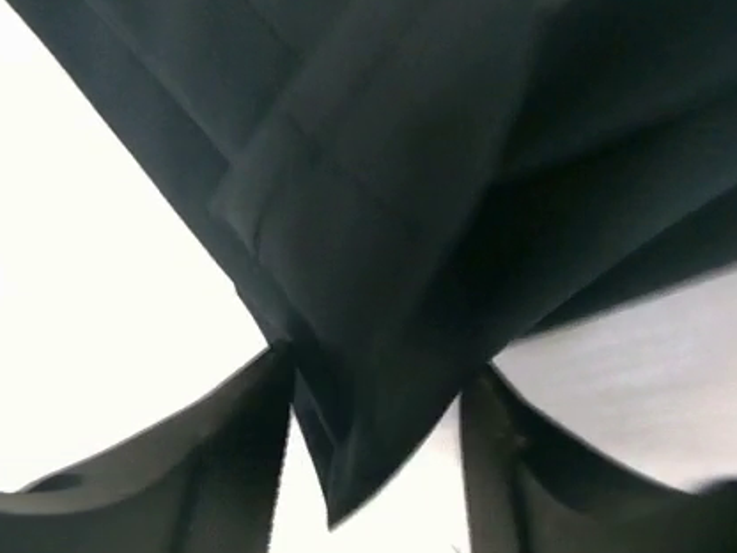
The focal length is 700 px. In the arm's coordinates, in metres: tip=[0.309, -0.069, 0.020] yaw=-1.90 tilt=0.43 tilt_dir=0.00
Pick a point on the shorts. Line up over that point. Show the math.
Shorts: at (365, 374)
Going straight down, the gripper lands at: (372, 352)
Gap right in the image ~ 0.002 m
Gap up in the image ~ 0.006 m, ignoring height (the point only appears below the landing spot because of the viewpoint)
Image right, in the arm's axes = (cos(yaw), sin(yaw)) = (cos(-1.90), sin(-1.90)) = (-0.323, -0.946)
Image up, in the arm's axes = (-sin(yaw), cos(yaw)) = (0.946, -0.323)
Move = gap right * image right + gap up * image up = 0.002 * (-0.323, -0.946) + 0.006 * (0.946, -0.323) = (0.005, -0.004) m
New position = tip + move = (0.309, -0.069) + (0.005, -0.004) = (0.314, -0.073) m
Distance to move = sqrt(0.005**2 + (-0.004)**2) = 0.006 m
Lined up to begin with (within 0.02 m)? 0.006 < 0.02, so yes
